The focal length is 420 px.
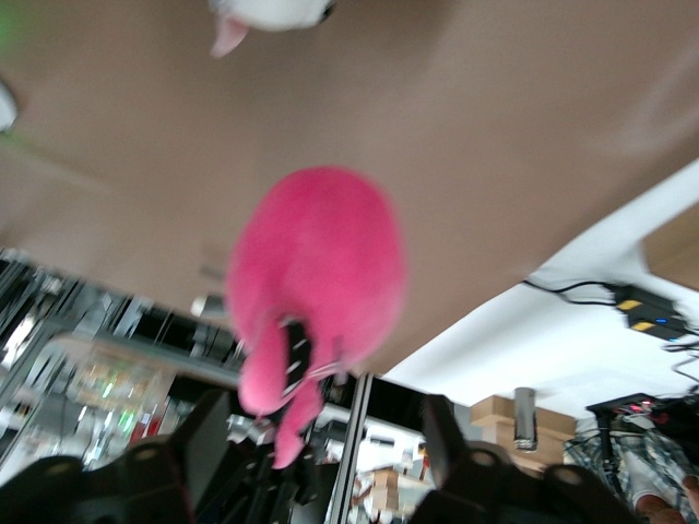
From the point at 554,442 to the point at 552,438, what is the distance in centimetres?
1.7

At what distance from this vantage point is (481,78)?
1.675ft

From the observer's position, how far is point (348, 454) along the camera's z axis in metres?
1.32

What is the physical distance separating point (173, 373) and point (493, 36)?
6.095 feet

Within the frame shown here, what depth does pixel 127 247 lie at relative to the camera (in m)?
1.04

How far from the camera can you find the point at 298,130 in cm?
63.4

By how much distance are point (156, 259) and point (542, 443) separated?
4.218 feet

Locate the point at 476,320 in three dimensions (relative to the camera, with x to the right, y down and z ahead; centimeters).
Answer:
(29.4, 12.7, 100.1)

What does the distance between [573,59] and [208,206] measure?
2.158 ft

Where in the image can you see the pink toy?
[318, 274]

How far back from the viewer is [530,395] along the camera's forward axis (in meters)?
1.27

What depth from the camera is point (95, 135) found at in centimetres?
73.5

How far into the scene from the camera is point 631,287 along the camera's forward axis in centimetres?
77.8

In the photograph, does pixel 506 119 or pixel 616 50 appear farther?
pixel 506 119

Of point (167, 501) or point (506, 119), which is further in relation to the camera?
point (506, 119)

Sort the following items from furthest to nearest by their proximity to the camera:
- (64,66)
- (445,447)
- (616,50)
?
(64,66), (616,50), (445,447)

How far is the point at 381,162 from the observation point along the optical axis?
2.142 ft

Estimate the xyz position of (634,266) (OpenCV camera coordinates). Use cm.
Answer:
(49.0, 0.1, 73.1)
